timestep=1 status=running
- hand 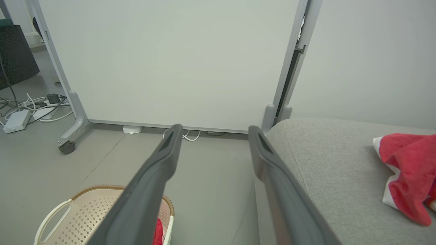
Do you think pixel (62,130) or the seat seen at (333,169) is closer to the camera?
Between the seat seen at (333,169) and pixel (62,130), the nearer to the camera turns out to be the seat seen at (333,169).

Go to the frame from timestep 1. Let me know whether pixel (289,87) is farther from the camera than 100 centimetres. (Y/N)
N

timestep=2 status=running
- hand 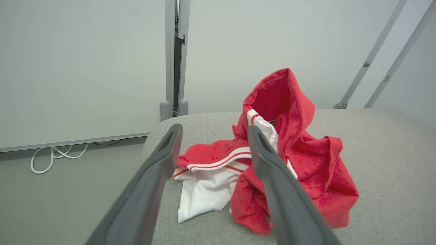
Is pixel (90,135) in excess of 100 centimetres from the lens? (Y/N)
N

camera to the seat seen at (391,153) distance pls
Relative to the camera, the seat seen at (391,153) sits at a depth of 40 centimetres.

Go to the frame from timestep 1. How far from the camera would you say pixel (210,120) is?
Pixel (210,120) lies at roughly 83 centimetres from the camera.

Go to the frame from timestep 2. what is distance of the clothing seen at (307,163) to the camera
In camera coordinates, the clothing seen at (307,163) has a depth of 19 centimetres.

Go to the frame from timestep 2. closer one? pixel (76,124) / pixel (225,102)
Checking pixel (76,124) against pixel (225,102), the one with less depth is pixel (76,124).

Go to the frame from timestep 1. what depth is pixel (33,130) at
The z-distance from the camera to pixel (33,130) is 89 centimetres.

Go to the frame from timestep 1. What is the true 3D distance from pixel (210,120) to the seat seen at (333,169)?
The real-world distance between pixel (210,120) and the seat seen at (333,169) is approximately 59 centimetres.

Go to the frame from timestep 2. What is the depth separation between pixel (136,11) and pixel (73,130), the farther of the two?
Pixel (73,130) sits deeper in the scene than pixel (136,11), by 14 centimetres.

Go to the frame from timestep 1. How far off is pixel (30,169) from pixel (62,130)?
Taking depth into account, pixel (62,130) and pixel (30,169) are 30 centimetres apart.

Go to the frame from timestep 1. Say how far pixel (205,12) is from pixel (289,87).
Going straight from pixel (205,12) to pixel (289,87) covers 45 centimetres.

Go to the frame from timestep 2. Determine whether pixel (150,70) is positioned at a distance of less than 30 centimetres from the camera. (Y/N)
N

